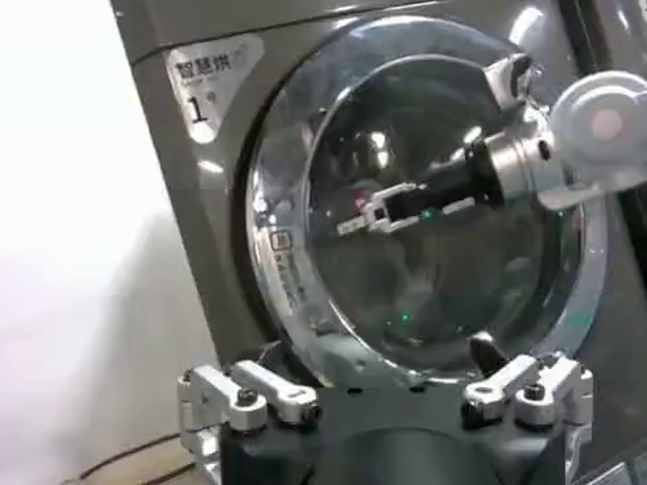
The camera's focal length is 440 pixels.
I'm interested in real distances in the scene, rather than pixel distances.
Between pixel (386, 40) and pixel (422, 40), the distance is 5.1 centimeters.
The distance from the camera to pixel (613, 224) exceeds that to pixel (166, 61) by 13.8 centimeters.
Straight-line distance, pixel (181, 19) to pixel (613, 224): 69.0 centimeters.
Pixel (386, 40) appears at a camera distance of 55.5 centimeters.
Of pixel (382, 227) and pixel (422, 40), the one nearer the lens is pixel (382, 227).
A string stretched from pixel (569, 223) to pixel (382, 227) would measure 32.0 centimeters.
